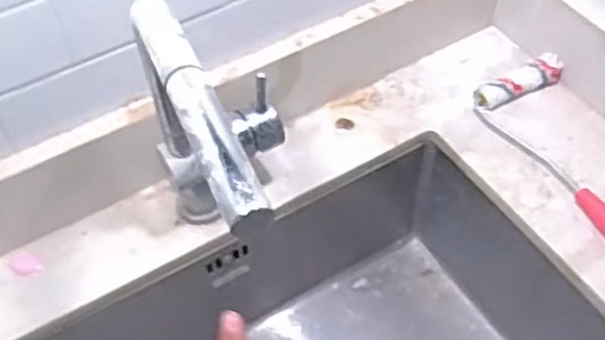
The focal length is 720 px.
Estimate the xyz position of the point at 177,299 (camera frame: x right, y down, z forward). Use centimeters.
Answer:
(-14.9, 15.5, 86.5)

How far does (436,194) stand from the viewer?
2.982 ft

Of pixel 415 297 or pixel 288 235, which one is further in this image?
pixel 415 297

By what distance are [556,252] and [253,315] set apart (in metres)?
0.380

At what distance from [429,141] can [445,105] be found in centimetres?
5.0

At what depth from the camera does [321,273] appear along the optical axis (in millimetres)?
939

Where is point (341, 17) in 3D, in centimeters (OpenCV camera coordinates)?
(4.3, -16.6, 79.0)

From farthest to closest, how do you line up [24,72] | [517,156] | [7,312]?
1. [517,156]
2. [7,312]
3. [24,72]

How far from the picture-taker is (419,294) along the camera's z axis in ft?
3.077

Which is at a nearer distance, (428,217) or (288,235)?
(288,235)

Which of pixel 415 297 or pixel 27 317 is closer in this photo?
pixel 27 317

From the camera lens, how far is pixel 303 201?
78.6 centimetres

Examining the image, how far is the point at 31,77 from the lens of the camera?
2.086 feet

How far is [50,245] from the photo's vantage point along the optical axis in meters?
0.742

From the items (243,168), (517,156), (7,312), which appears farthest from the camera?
(517,156)

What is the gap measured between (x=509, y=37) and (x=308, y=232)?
354 millimetres

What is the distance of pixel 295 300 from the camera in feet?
3.059

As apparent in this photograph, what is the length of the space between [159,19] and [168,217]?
29.8 centimetres

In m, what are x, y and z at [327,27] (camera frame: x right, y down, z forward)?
(0.028, -0.154, 0.787)

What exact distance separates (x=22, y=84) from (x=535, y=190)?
0.514 meters

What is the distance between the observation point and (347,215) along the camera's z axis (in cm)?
86.3

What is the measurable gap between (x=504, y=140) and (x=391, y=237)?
22.8 centimetres

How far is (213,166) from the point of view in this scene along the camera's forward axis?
432 mm
